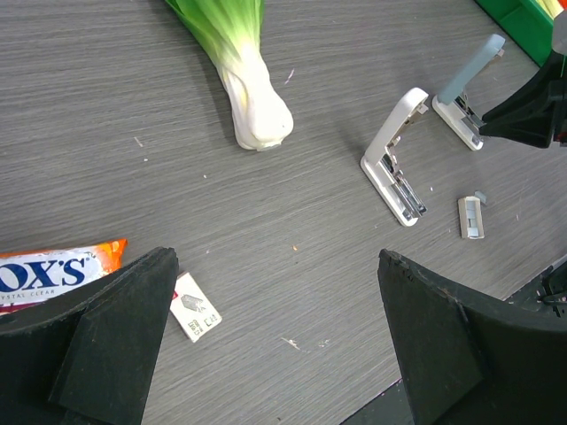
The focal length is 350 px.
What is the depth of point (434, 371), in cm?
9.6
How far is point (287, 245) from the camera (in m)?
0.368
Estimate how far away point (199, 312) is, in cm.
30.4
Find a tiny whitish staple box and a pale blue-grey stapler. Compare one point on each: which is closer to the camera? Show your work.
Tiny whitish staple box: at (191, 309), depth: about 30.1 cm
Pale blue-grey stapler: at (449, 104), depth: about 47.9 cm
Depths: 30.1 < 47.9
Answer: tiny whitish staple box
